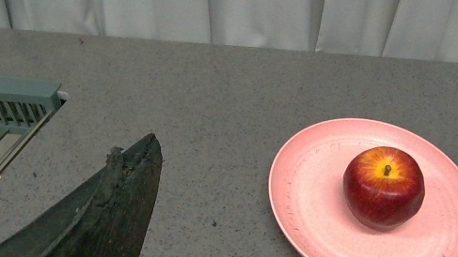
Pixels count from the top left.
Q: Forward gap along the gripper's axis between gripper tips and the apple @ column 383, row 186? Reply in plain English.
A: Measured along the approach axis, the fingertips are short of the apple @ column 383, row 186 by 18.0 centimetres.
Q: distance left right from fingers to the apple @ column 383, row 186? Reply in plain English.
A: The lateral offset of the apple @ column 383, row 186 from the gripper fingertips is 9.0 centimetres to the right.
